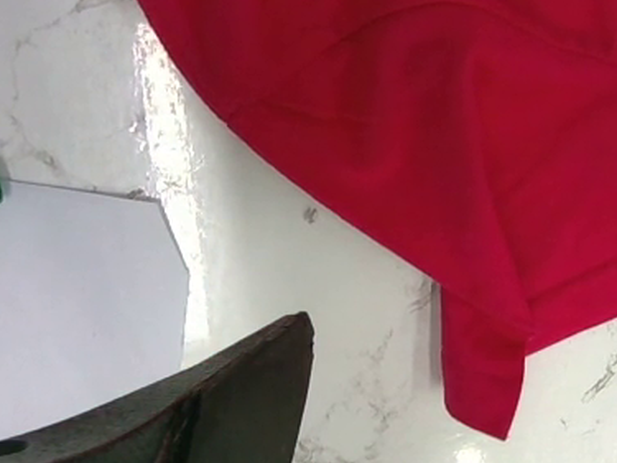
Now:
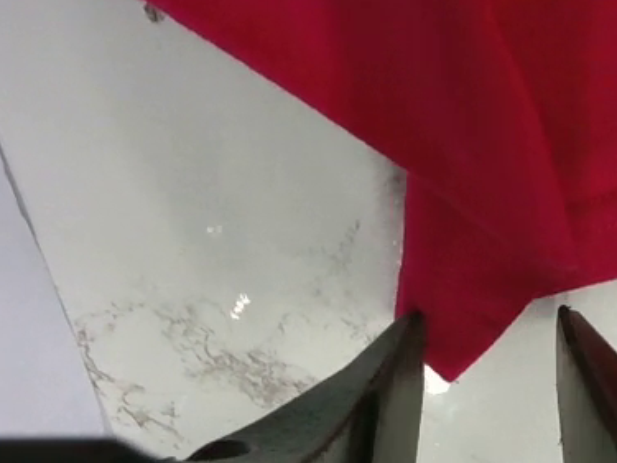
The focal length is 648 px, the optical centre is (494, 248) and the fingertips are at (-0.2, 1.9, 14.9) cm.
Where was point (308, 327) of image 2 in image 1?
[346, 413]
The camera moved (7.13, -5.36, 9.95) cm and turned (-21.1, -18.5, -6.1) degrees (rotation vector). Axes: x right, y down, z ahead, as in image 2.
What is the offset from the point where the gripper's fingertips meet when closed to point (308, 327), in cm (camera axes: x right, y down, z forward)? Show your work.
Match in image 1: (346, 413)
Lens distortion: small
Corrected for the turn = (346, 413) rotated by (21.1, 18.5, 6.1) degrees = (557, 163)
Parallax in x = 557 - 308 = 249 px
Pixels from centre = 557 - 494 = 63 px
Depth = (focal length * move right - pixels from centre * move ahead) / parallax = (648 * 7.13 - 63 * 9.95) / 249 = (4620.24 - 626.85) / 249 = 3993.39 / 249 = 16.0 cm
Right of the camera = (x - centre x) * depth / focal length = (308 - 494) * 16.0 / 648 = -4.6 cm
Down from the camera = (y - centre y) * depth / focal length = (327 - 248) * 16.0 / 648 = 2.0 cm
Offset = (right, down, depth) - fingertips = (-4.6, 2.0, 16.0) - (-0.2, 1.9, 14.9) = (-4.4, 0.1, 1.1) cm
If I closed now, would that point be between the fingertips? maybe
